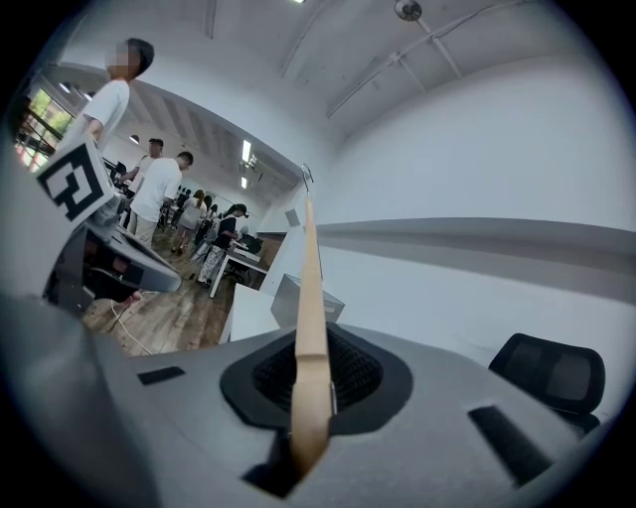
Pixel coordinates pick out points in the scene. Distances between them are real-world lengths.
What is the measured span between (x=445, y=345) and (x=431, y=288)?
23.8 centimetres

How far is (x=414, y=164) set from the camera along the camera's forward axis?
0.692 meters

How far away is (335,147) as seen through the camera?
6.240 feet

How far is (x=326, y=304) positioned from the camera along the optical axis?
2.112 ft

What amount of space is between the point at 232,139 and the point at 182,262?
387.2 cm

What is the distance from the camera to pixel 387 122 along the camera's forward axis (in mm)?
1183

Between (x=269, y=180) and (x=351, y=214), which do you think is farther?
(x=269, y=180)

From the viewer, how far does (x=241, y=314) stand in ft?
2.010

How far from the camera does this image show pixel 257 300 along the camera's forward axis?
88.7cm

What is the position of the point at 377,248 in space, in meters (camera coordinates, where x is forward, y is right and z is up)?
(0.880, 0.354, 0.008)

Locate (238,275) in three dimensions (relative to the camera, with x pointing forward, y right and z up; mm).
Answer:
(3318, -1977, -621)

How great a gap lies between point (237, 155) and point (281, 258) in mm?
5110

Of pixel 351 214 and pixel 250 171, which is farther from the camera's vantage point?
pixel 250 171

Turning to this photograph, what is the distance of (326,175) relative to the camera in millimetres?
1865

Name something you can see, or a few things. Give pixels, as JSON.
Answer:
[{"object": "hanger", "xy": [310, 337]}]

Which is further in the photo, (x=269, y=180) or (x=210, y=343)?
(x=269, y=180)

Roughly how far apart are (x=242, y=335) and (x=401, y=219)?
0.830 metres

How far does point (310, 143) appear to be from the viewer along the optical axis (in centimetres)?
172.9
